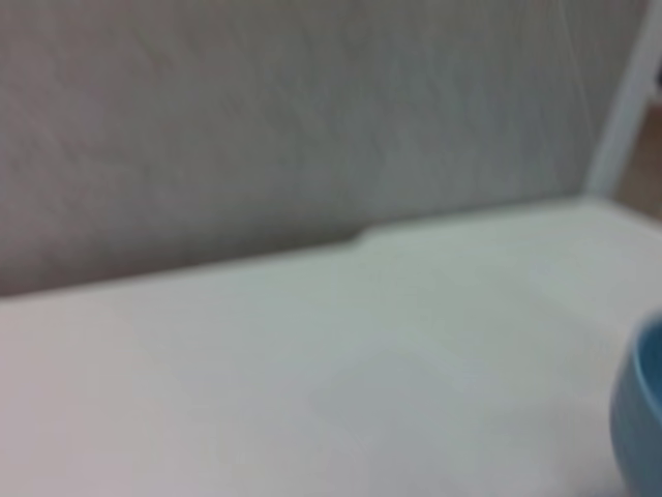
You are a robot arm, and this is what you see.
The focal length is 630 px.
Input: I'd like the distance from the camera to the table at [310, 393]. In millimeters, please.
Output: 374 millimeters.
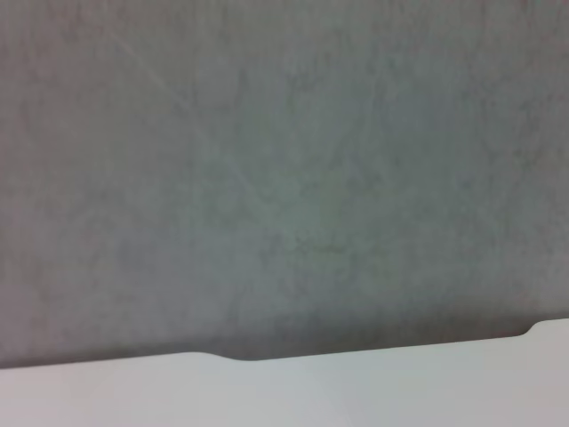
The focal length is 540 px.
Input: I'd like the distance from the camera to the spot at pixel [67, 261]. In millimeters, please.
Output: 452 millimeters.
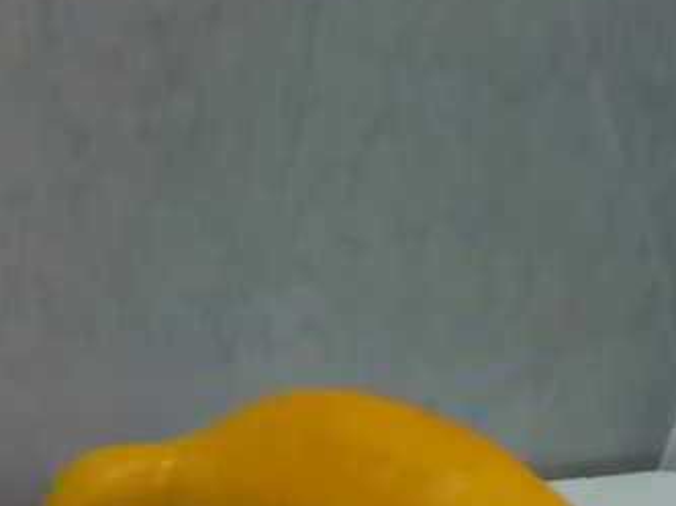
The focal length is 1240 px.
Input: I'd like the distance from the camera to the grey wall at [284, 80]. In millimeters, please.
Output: 540 millimeters.
